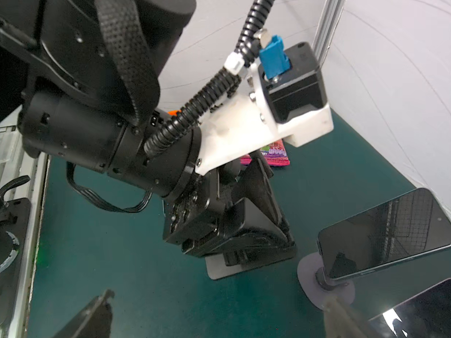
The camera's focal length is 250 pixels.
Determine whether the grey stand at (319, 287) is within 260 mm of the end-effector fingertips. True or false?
false

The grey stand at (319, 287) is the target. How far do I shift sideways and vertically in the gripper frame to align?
right by 158 mm, then down by 231 mm

